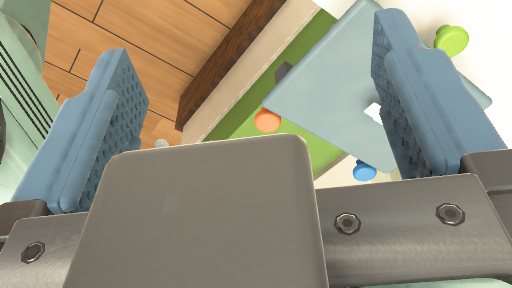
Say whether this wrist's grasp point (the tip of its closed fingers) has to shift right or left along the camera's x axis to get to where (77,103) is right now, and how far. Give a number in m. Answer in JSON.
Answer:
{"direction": "left", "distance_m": 0.057}

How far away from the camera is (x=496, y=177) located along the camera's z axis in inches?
3.16

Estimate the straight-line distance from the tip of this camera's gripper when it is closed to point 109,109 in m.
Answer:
0.059

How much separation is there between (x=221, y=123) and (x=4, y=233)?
98.4 cm

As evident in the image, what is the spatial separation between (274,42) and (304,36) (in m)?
0.121

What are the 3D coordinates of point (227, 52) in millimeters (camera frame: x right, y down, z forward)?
(-88, -284, 1191)

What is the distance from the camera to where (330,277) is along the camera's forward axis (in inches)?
2.47

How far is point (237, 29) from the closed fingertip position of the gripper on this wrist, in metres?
1.098

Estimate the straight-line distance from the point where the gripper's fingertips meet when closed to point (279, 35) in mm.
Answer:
838

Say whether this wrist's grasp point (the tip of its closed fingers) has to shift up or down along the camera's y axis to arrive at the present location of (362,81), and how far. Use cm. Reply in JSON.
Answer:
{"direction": "up", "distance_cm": 3.3}

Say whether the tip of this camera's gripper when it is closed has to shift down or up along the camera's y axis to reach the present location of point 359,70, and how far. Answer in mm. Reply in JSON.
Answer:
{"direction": "up", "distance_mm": 43}

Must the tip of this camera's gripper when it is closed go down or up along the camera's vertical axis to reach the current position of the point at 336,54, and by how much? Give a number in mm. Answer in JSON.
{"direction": "up", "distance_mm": 56}

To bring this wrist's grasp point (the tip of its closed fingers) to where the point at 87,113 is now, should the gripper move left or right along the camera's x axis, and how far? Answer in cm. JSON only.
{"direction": "left", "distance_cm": 5.2}

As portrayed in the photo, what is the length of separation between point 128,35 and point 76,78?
0.287 m

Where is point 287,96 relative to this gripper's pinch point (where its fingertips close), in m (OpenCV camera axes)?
(0.037, -0.019, 0.269)

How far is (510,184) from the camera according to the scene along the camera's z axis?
79mm

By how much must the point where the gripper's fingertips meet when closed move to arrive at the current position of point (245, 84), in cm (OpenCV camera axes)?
(-2.6, -12.3, 85.7)

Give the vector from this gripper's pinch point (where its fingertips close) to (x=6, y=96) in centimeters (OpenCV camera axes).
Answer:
(-22.4, -0.9, 19.3)

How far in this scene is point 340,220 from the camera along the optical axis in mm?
69

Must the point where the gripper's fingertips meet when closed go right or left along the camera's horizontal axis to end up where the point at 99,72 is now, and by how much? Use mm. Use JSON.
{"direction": "left", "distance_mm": 54}
